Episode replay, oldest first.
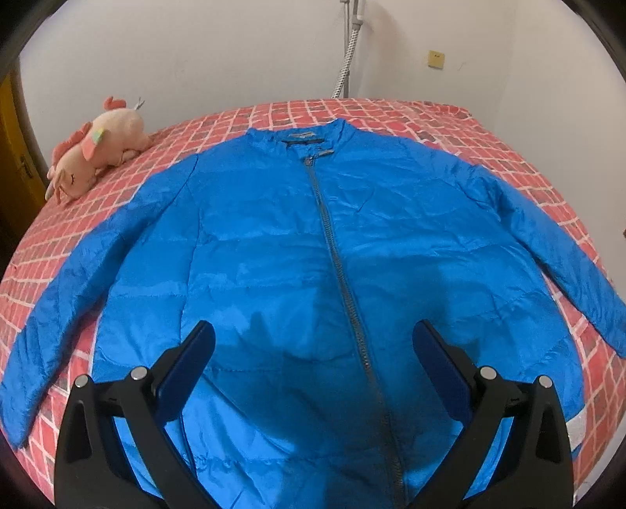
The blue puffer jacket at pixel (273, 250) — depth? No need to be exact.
20 cm
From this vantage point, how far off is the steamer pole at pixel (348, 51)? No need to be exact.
61 cm
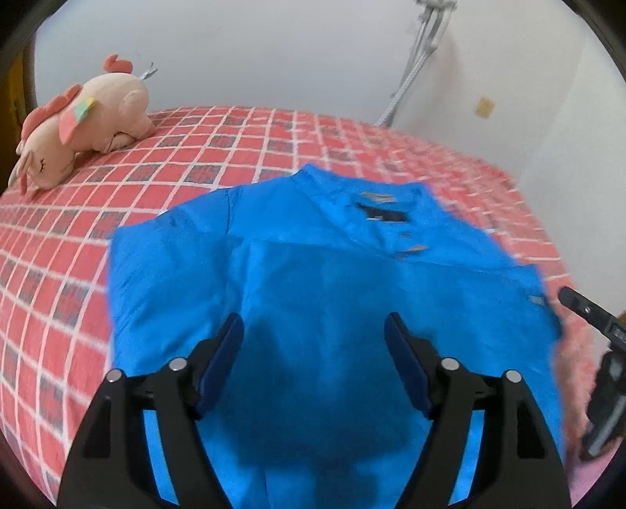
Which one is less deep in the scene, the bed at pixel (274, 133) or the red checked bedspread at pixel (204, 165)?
the red checked bedspread
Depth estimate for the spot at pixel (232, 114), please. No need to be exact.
41 cm
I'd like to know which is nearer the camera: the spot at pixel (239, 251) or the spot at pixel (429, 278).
the spot at pixel (239, 251)
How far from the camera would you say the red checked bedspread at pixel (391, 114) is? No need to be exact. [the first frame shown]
50 cm
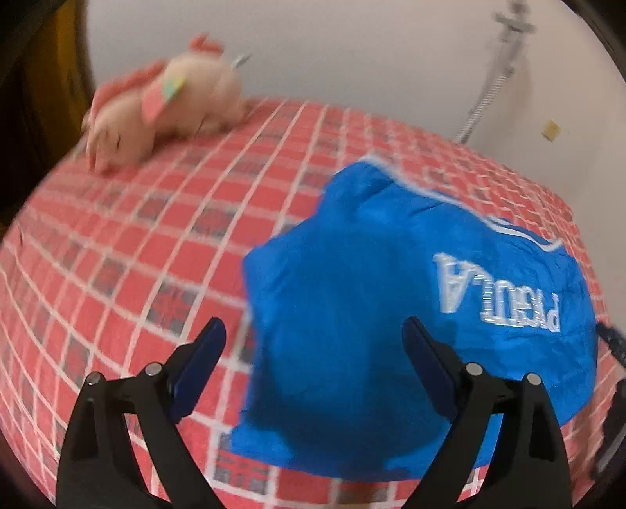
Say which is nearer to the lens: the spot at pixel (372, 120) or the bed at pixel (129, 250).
the bed at pixel (129, 250)
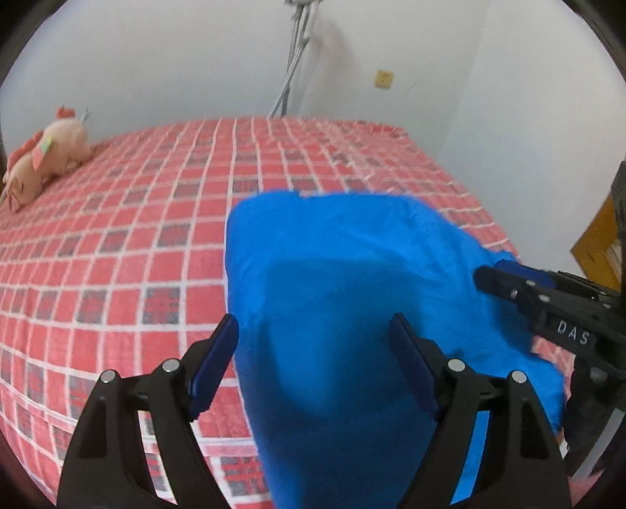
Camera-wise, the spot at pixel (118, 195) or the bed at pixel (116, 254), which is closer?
the bed at pixel (116, 254)
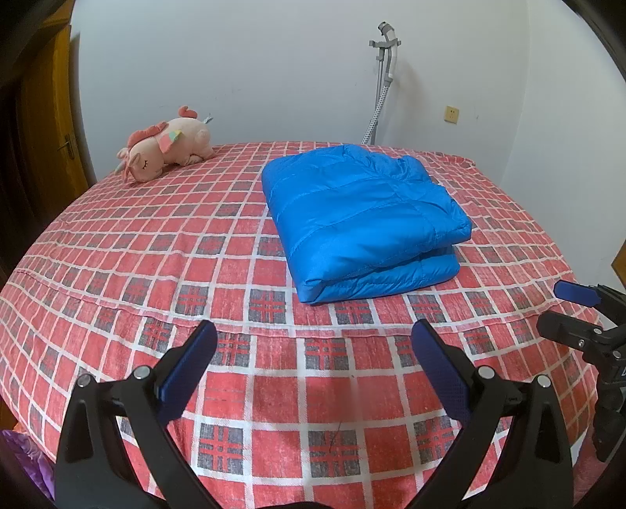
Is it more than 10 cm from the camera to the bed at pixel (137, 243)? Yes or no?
yes
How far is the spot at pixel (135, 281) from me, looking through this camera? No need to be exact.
27 cm
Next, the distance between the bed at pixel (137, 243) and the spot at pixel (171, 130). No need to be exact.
40 cm
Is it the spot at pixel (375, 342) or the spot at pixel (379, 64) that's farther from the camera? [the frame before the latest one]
the spot at pixel (379, 64)
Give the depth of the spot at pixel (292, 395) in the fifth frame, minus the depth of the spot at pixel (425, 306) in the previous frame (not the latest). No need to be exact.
5 cm
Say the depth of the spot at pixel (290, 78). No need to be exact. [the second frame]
68 cm
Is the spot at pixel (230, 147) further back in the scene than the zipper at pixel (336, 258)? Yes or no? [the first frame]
yes
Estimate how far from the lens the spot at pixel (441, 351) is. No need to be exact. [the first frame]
8 cm
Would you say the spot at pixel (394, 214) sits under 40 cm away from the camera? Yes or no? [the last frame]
yes
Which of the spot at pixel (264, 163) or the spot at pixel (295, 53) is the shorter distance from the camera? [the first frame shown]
the spot at pixel (264, 163)
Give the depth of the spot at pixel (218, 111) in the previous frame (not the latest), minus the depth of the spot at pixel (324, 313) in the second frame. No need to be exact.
69 cm
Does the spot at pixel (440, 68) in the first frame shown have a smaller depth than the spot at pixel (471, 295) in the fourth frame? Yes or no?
no
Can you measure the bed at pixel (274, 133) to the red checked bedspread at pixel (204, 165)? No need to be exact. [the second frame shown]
15 cm
